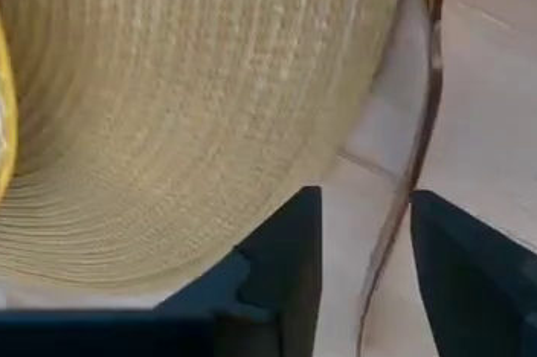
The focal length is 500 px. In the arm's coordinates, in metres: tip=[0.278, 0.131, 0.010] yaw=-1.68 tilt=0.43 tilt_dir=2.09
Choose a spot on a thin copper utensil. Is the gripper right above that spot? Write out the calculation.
Thin copper utensil: pixel (423, 124)
Spot straight below the gripper: (391, 157)
Offset right in the picture ≈ 0.007 m
Offset up in the picture ≈ 0.011 m
Picture right, in the arm's axes = (cos(yaw), sin(yaw)) = (cos(-1.68), sin(-1.68)) = (-0.109, -0.994)
Picture up, in the arm's axes = (-sin(yaw), cos(yaw)) = (0.994, -0.109)
Move = offset right × picture right + offset up × picture up = 0.007 × (-0.109, -0.994) + 0.011 × (0.994, -0.109) = (0.010, -0.008) m
Target = tip + move = (0.278, 0.131) + (0.010, -0.008) = (0.288, 0.123) m
Distance to move = √(0.010² + (-0.008)²) = 0.013 m
Lined up (within 0.02 m)? 0.013 < 0.02, so yes
